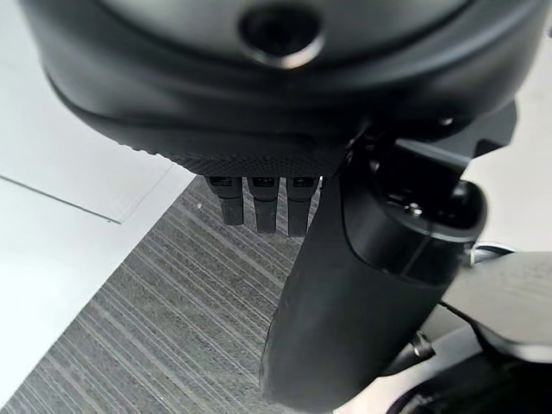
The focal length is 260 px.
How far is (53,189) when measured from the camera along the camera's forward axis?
1.341ft

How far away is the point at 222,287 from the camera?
1.938 feet

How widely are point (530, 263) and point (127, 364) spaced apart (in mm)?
709

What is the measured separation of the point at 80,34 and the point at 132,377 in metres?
0.701

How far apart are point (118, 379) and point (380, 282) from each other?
0.707 meters

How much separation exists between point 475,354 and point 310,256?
57 mm

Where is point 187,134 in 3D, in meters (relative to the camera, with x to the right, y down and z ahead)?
(-0.022, -0.018, 0.057)

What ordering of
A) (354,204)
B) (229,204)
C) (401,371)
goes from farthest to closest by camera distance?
(229,204), (401,371), (354,204)

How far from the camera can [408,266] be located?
0.061m

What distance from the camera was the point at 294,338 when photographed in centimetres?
8.9

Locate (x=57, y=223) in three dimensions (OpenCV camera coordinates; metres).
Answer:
(-0.405, 0.010, 0.451)

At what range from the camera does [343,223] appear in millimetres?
65

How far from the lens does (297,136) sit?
0.187 feet

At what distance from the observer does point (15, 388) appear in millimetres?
551

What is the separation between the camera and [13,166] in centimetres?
34.2

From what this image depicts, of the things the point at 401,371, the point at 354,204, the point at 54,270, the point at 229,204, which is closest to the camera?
the point at 354,204

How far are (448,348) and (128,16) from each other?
111mm

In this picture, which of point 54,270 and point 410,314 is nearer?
point 410,314

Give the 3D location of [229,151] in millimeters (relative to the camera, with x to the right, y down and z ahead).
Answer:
(-14, -16, 63)

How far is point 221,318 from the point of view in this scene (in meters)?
0.571

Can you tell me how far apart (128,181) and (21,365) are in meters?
0.508

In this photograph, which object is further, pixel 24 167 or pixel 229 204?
pixel 24 167

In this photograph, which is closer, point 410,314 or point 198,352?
point 410,314
